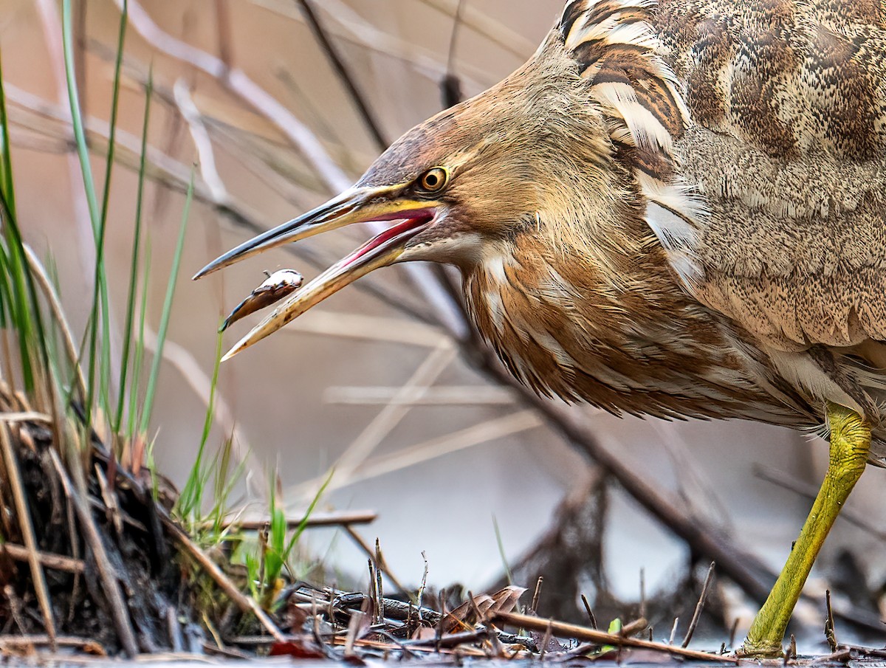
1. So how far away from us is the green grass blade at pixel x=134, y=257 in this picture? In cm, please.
59.9
